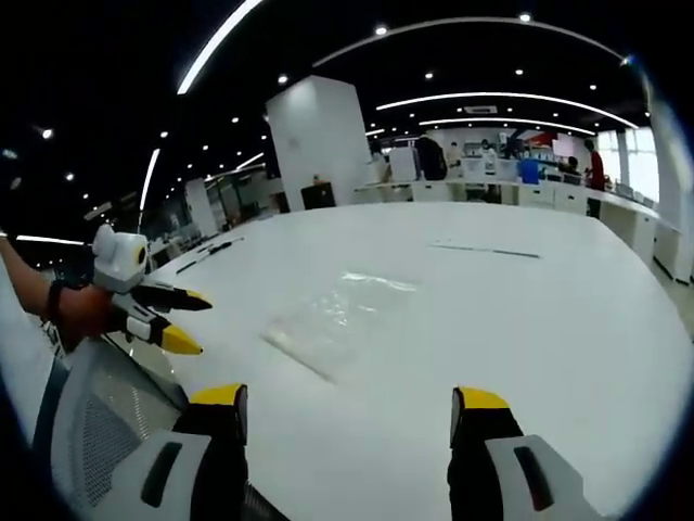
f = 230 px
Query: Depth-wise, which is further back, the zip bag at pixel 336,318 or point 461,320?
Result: the zip bag at pixel 336,318
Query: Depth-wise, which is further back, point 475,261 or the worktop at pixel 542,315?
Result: point 475,261
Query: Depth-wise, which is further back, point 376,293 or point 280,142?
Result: point 280,142
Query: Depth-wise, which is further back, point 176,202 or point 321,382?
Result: point 176,202
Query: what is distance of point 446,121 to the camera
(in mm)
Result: about 4305 mm
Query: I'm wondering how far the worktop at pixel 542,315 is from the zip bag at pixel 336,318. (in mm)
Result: about 328 mm
